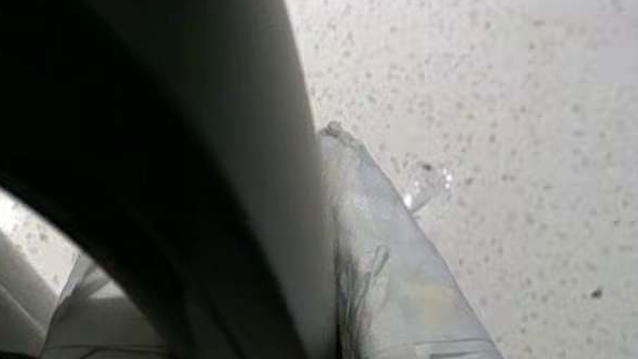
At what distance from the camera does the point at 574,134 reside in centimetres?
29.0

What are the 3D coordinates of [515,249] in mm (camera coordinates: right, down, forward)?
(68, 25, 259)

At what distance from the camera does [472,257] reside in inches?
10.06

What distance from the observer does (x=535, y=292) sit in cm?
25.1

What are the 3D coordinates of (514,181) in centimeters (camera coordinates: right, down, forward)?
(7.1, 0.1, 27.5)

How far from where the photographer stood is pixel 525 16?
32.3 centimetres

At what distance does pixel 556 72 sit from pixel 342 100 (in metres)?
0.091

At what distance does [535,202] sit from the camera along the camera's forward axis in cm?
27.1

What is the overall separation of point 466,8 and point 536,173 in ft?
0.287

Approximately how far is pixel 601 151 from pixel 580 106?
0.022m

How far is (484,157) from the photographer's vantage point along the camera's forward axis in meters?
0.279

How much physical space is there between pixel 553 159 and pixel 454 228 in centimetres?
5.2

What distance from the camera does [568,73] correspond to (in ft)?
1.007

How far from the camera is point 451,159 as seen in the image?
10.91 inches

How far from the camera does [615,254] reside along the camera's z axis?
0.263 m

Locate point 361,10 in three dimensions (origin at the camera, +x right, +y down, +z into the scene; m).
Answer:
(0.017, -0.075, 0.315)

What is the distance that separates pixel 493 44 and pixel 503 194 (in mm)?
75
